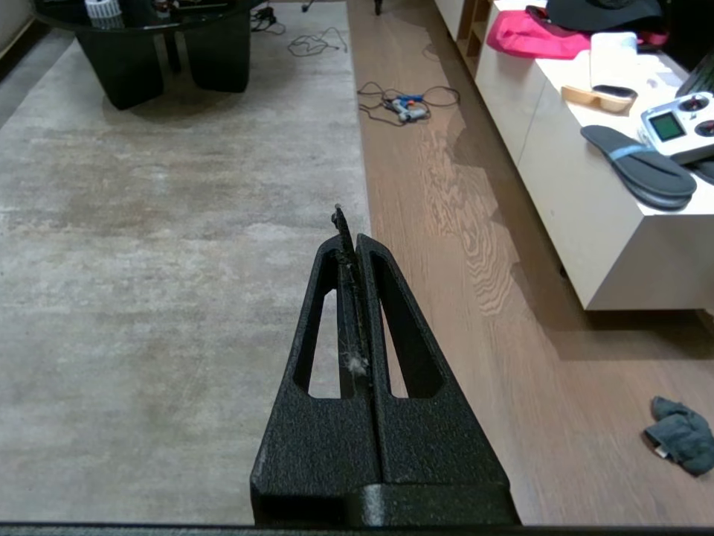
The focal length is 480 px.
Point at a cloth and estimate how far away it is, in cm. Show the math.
Position in the image: (683, 443)
Edges: (668, 459), (697, 413)
Size in pixels = √((697 - 668)² + (459 - 413)²) = 54 px
Actual size ≈ 11.3 cm
Distance = focal length · actual size / size in pixels = 480 · 11.3 / 54 = 100.4 cm
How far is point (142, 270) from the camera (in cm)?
137.4
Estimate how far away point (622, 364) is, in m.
1.15
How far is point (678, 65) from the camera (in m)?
1.29
